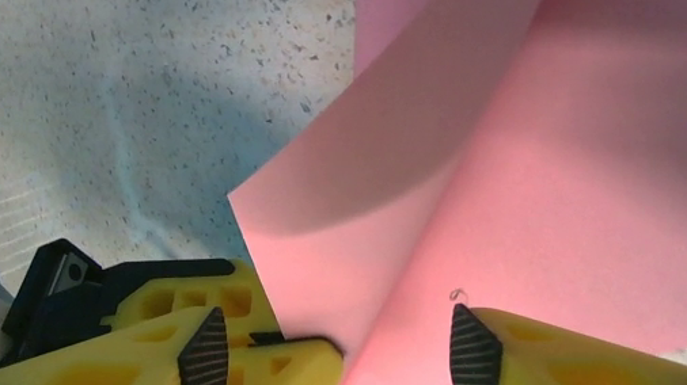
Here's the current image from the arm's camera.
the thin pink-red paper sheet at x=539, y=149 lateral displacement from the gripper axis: Right 4.6 centimeters
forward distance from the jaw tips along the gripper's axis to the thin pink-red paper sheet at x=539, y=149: 4.0 centimeters
